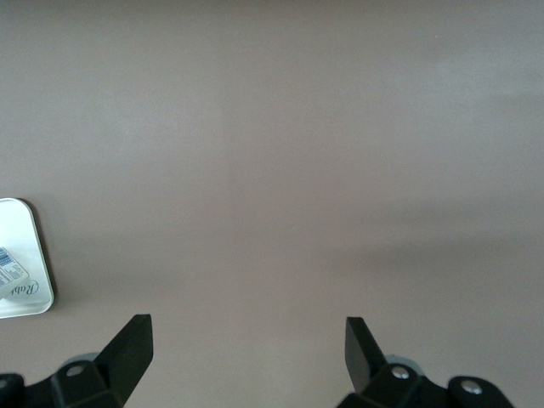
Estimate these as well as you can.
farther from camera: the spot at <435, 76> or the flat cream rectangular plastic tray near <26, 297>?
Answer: flat cream rectangular plastic tray near <26, 297>
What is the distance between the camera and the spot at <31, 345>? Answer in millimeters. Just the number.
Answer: 632
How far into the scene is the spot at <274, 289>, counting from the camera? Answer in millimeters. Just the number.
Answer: 599
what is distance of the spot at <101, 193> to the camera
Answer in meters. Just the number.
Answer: 0.577
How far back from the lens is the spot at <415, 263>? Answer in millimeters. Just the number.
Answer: 584
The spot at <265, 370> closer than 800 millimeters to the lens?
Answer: yes
